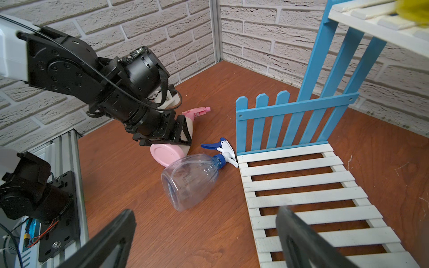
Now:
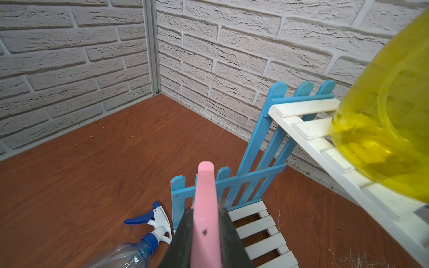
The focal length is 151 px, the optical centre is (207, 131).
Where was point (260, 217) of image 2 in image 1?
[324, 156]
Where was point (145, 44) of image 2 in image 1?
[209, 14]
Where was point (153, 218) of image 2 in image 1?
[221, 147]
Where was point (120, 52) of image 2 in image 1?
[189, 25]
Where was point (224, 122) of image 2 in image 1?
[288, 79]
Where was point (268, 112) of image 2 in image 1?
[328, 16]
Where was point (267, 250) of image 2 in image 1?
[327, 181]
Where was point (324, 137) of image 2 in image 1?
[389, 11]
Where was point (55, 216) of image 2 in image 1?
hidden
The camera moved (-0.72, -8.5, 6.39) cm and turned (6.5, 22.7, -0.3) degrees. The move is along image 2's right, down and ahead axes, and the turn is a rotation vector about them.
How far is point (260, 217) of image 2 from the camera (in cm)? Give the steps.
Same point in image 1: (324, 156)
Lens distortion: small, but non-square pixels can throw off triangulation
Estimated depth: about 34.7 cm
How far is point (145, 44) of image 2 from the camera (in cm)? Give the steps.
Same point in image 1: (209, 14)
Lens distortion: small, but non-square pixels can throw off triangulation
Estimated depth: about 62.9 cm
